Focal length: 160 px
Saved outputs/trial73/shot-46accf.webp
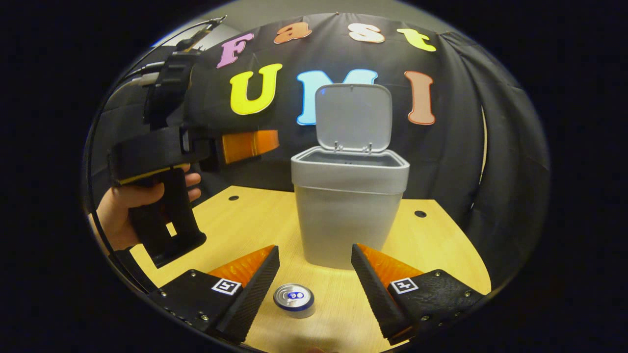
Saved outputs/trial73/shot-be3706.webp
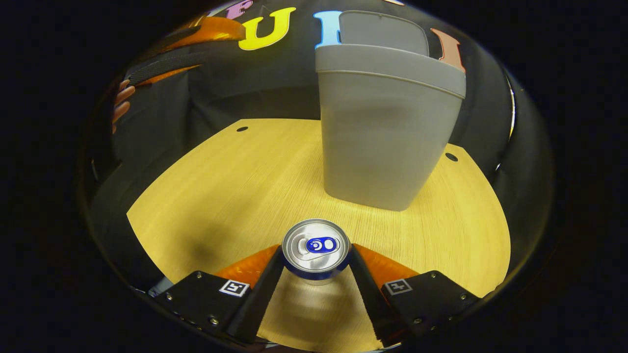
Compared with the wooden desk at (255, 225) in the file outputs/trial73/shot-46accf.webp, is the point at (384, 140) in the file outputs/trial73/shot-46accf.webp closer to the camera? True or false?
true
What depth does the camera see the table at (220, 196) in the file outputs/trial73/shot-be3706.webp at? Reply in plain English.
Along the camera's viewing axis, the table at (220, 196) in the file outputs/trial73/shot-be3706.webp is 11.7 inches out.
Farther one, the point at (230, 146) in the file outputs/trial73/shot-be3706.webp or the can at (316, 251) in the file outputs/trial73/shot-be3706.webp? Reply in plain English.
Of the point at (230, 146) in the file outputs/trial73/shot-be3706.webp and the can at (316, 251) in the file outputs/trial73/shot-be3706.webp, the more distant from the viewpoint is the point at (230, 146) in the file outputs/trial73/shot-be3706.webp.
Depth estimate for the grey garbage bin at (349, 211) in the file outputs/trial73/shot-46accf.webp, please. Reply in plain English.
Looking through the camera, the grey garbage bin at (349, 211) in the file outputs/trial73/shot-46accf.webp is about 9.8 inches away.
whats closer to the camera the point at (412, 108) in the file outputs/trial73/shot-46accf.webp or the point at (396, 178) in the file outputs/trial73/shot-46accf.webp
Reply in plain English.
Measured from the camera, the closer of the point at (412, 108) in the file outputs/trial73/shot-46accf.webp and the point at (396, 178) in the file outputs/trial73/shot-46accf.webp is the point at (396, 178) in the file outputs/trial73/shot-46accf.webp.
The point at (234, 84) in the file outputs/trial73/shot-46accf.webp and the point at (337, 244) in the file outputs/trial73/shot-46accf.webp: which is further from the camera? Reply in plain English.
In terms of distance to the camera, between the point at (234, 84) in the file outputs/trial73/shot-46accf.webp and the point at (337, 244) in the file outputs/trial73/shot-46accf.webp the larger belongs to the point at (234, 84) in the file outputs/trial73/shot-46accf.webp.
